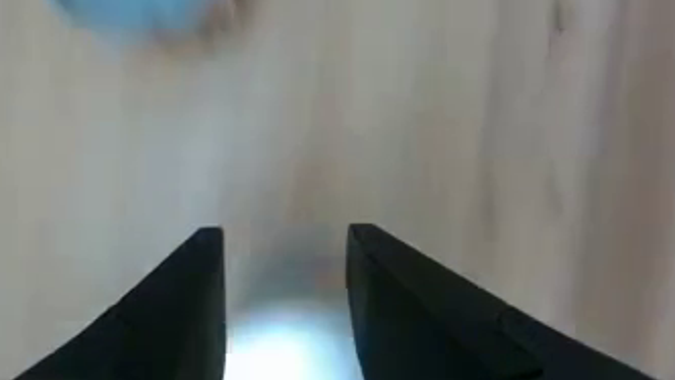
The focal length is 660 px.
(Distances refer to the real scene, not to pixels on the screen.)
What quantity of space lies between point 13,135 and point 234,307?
13.7 cm

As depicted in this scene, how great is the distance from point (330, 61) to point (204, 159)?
63mm

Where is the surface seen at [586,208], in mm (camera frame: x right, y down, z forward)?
(104, 7, 304)

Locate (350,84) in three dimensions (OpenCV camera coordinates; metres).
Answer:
(0.004, -0.041, 0.258)

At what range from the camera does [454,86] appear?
25.9cm

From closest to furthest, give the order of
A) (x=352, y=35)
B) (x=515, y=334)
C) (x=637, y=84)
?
1. (x=515, y=334)
2. (x=352, y=35)
3. (x=637, y=84)

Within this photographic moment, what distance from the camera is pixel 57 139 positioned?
263 millimetres

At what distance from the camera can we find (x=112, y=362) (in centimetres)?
6.1

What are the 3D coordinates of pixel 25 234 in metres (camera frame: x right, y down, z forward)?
(-0.139, 0.021, 0.276)

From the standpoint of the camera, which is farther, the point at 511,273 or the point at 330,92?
the point at 511,273

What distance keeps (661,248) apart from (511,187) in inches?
2.59

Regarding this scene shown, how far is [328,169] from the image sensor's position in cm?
26.0

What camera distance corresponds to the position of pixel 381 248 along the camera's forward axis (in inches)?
3.80

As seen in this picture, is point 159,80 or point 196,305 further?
point 159,80

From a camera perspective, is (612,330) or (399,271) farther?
(612,330)

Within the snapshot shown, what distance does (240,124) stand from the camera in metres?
0.258

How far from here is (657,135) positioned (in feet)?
0.991

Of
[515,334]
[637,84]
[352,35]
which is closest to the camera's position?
[515,334]

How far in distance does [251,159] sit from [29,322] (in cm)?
12.8

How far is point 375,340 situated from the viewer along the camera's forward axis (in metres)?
0.095

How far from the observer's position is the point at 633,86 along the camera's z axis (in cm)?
30.1

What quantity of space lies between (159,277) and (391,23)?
0.637 ft

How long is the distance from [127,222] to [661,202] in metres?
0.225
